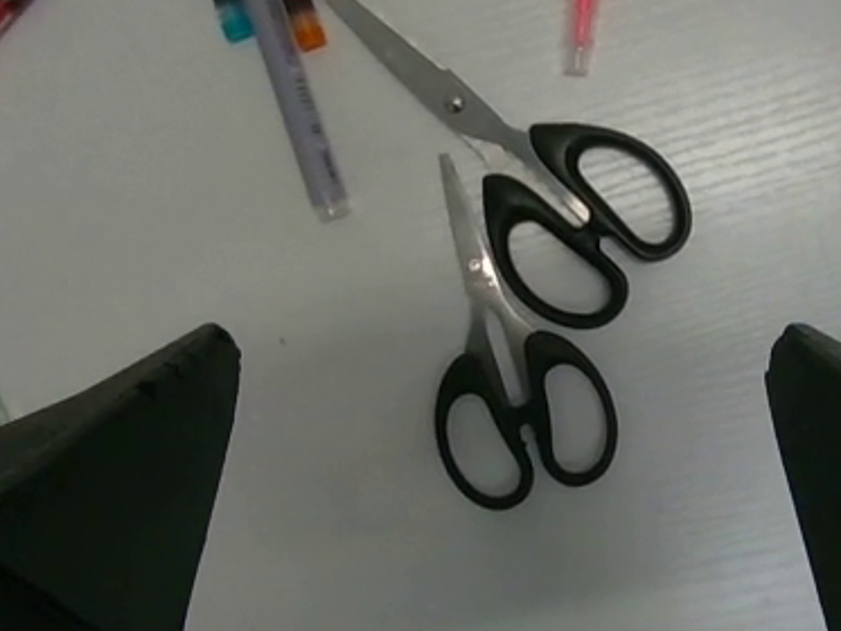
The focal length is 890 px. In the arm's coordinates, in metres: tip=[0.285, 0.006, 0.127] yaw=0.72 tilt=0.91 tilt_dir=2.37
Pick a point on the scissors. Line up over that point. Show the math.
Scissors: at (560, 217)
Going straight down, the gripper lands at: (546, 309)
Gap right in the image ~ 0.004 m
Gap up in the image ~ 0.029 m
Image right, in the arm's axes = (cos(yaw), sin(yaw)) = (cos(0.72), sin(0.72)) = (0.752, 0.659)
Image up, in the arm's axes = (-sin(yaw), cos(yaw)) = (-0.659, 0.752)
Move = gap right * image right + gap up * image up = 0.004 * (0.752, 0.659) + 0.029 * (-0.659, 0.752) = (-0.016, 0.024) m
Goal = tip + move = (0.285, 0.006) + (-0.016, 0.024) = (0.269, 0.030) m
Length of the move = sqrt((-0.016)**2 + 0.024**2) = 0.029 m
Lined up before moving (within 0.02 m)? 0.029 >= 0.02, so no
